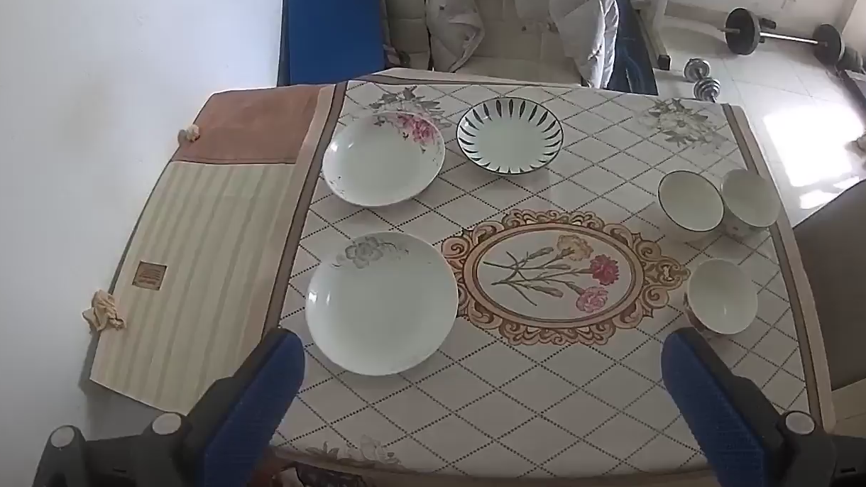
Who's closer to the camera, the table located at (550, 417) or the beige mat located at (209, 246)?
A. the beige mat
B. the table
B. the table
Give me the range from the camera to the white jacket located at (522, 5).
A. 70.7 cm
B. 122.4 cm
B. 122.4 cm
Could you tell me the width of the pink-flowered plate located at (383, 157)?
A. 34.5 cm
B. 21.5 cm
B. 21.5 cm
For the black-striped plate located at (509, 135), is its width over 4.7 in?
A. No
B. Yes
B. Yes
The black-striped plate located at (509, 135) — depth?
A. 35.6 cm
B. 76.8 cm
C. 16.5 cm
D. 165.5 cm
B. 76.8 cm
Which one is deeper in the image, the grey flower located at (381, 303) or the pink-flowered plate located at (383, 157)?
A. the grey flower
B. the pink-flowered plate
B. the pink-flowered plate
